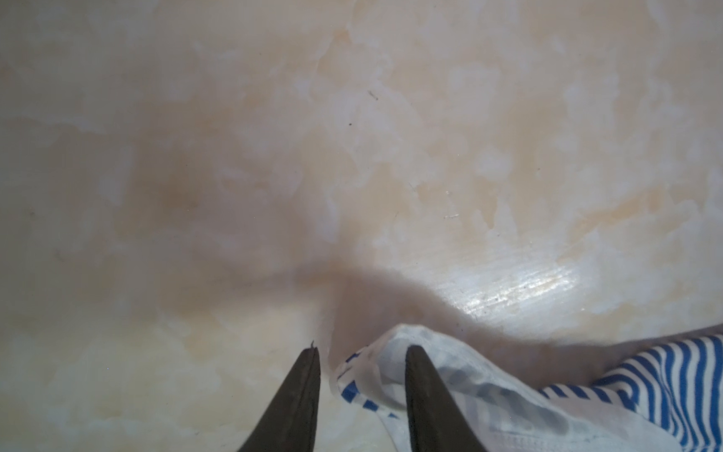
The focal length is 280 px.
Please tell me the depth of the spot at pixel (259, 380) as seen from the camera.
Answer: From the viewpoint of this photo, the spot at pixel (259, 380) is 0.134 m away.
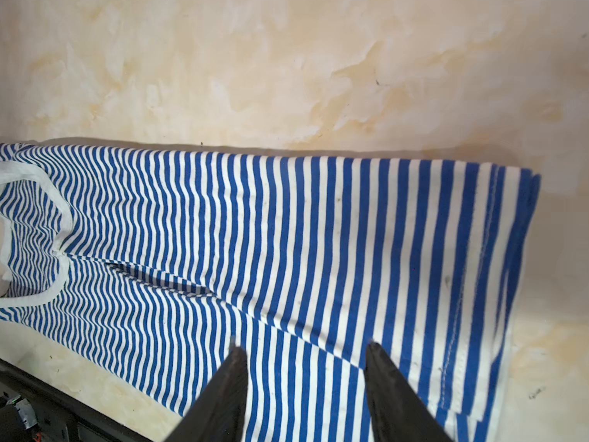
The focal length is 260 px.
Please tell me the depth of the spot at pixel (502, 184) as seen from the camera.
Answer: From the viewpoint of this photo, the spot at pixel (502, 184) is 0.110 m away.
